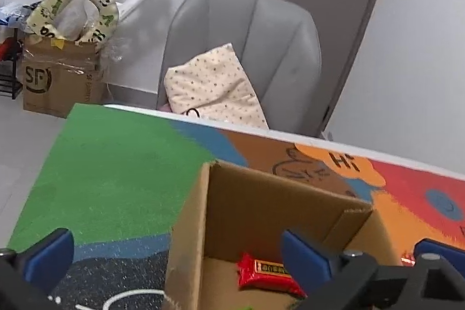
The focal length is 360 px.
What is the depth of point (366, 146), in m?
1.69
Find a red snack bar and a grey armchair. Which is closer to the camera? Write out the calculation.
Red snack bar: pixel (267, 272), depth ≈ 28.6 cm
Grey armchair: pixel (245, 51), depth ≈ 108.2 cm
Depths: 28.6 < 108.2
Closer: red snack bar
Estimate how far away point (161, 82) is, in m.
1.03
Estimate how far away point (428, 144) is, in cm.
121.9
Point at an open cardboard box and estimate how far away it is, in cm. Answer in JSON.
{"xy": [250, 197], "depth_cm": 27.6}
